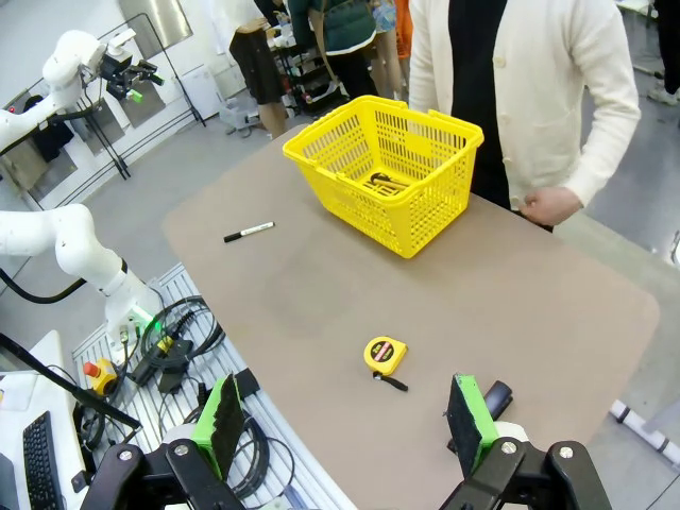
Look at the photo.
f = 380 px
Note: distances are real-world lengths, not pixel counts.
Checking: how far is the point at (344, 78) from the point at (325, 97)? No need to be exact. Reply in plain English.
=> The Euclidean distance from the point at (344, 78) to the point at (325, 97) measures 107 cm.
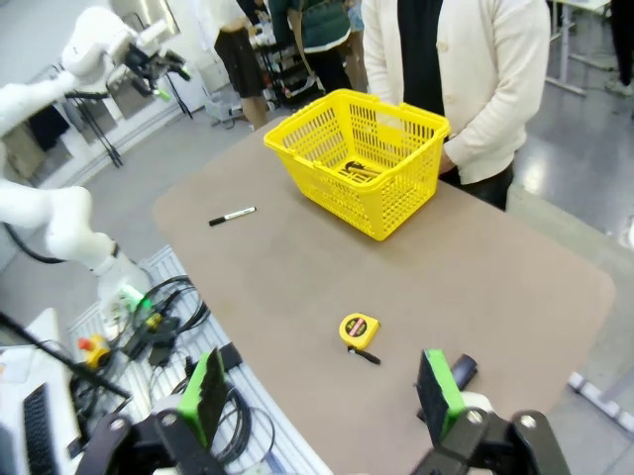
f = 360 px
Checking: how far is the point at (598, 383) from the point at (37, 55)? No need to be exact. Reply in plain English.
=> The Euclidean distance from the point at (598, 383) to the point at (37, 55) measures 526 cm.
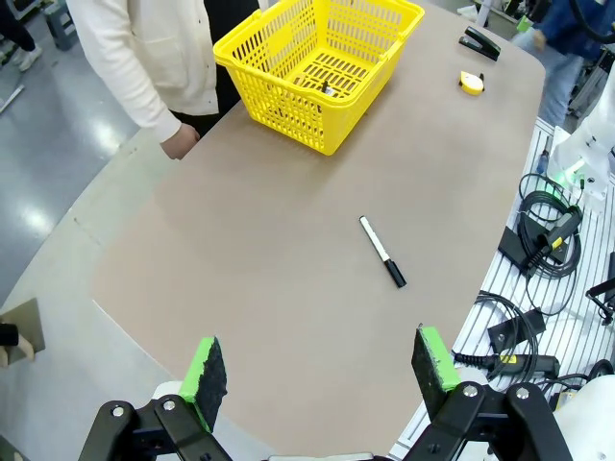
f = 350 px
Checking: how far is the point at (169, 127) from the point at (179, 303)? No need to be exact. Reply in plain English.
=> The Euclidean distance from the point at (169, 127) to the point at (179, 303) measures 36 cm.
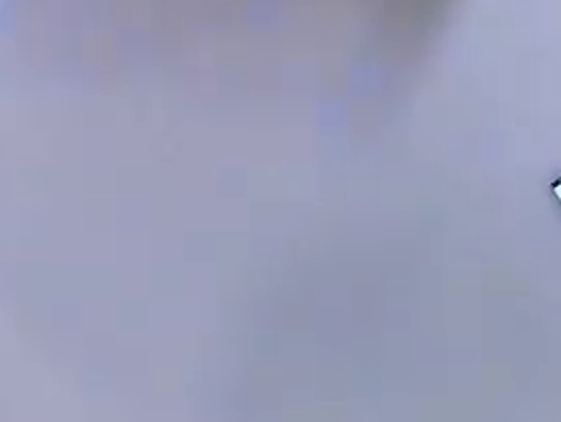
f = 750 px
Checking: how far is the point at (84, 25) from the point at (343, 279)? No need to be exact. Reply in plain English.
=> The Euclidean distance from the point at (84, 25) to the point at (343, 279) measures 22 cm.
